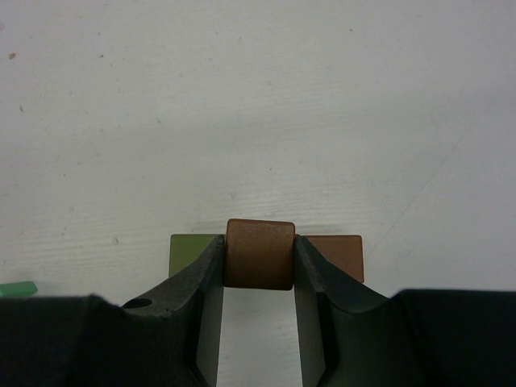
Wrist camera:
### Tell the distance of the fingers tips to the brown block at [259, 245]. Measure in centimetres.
1.6 cm

